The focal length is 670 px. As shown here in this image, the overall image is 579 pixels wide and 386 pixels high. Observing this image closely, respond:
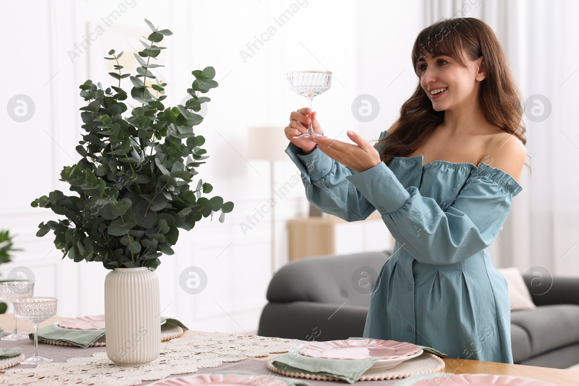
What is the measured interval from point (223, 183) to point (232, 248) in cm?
52

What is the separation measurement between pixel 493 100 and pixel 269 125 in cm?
376

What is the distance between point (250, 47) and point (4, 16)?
2059mm

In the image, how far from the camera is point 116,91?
4.27ft

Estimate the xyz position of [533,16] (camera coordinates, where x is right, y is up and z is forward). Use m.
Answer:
(2.01, 1.45, 5.55)

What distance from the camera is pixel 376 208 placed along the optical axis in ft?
5.20

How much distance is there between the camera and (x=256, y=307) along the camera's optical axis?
5416 millimetres

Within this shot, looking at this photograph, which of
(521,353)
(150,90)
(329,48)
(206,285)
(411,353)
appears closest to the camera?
(411,353)

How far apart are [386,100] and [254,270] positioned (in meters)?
2.05

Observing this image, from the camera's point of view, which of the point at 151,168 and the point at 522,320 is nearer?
the point at 151,168

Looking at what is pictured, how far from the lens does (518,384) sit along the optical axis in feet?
3.49

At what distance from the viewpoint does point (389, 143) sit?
1.85 meters

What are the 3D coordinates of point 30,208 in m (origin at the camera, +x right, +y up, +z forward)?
(-1.48, -0.09, 3.81)

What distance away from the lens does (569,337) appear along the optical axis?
3799 millimetres

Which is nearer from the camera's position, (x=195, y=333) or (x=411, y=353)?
(x=411, y=353)

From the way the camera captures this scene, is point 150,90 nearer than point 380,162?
No

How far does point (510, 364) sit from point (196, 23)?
400 cm

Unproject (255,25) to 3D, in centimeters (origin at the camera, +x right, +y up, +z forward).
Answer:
(-27, 133, 532)

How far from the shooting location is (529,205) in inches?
219

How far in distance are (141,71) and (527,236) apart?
481cm

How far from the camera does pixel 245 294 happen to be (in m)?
5.33

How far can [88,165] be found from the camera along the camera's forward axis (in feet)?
4.43

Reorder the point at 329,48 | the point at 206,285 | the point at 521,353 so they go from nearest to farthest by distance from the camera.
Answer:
the point at 521,353 → the point at 206,285 → the point at 329,48
